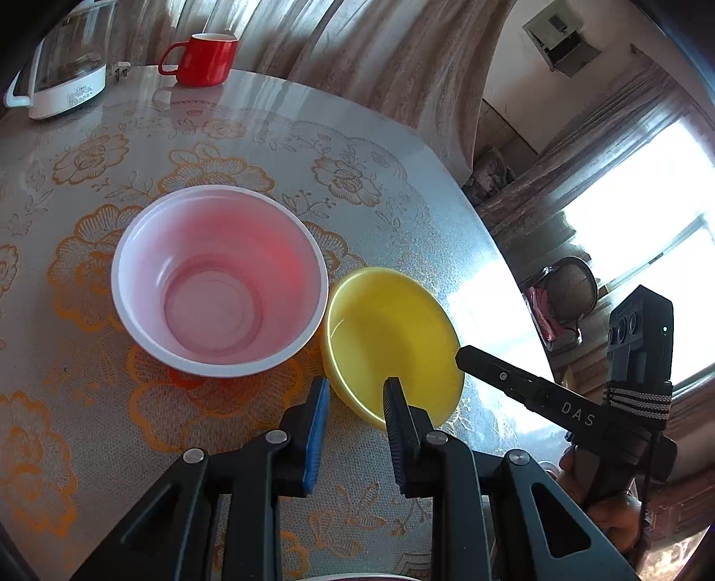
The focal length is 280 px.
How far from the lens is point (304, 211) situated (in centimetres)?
24.3

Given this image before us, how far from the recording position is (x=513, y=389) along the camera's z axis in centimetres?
14.7

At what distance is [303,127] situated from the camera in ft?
1.052

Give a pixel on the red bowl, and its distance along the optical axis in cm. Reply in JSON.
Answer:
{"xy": [219, 286], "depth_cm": 16.9}

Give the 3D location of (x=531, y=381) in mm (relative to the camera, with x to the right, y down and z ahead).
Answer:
(104, 41, 135)

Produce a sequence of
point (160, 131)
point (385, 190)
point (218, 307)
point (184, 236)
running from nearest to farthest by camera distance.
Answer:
point (184, 236) < point (218, 307) < point (160, 131) < point (385, 190)

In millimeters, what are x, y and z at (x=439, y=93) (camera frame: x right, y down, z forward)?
(477, -1250, 1132)

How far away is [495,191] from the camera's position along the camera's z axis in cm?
200.8

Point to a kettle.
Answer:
[63, 67]

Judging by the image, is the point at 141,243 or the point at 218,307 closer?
the point at 141,243

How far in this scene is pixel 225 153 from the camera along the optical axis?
227mm

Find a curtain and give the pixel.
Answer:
(358,54)

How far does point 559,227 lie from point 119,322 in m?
2.453

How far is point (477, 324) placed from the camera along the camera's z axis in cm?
30.7

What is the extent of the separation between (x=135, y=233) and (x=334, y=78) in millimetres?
1571

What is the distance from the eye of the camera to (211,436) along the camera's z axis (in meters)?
0.128

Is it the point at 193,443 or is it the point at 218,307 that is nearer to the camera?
the point at 193,443

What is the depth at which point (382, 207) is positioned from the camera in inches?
12.34

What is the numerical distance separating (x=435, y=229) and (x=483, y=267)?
0.102m

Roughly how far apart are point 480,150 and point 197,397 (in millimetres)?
2756

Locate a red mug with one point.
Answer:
(208,58)
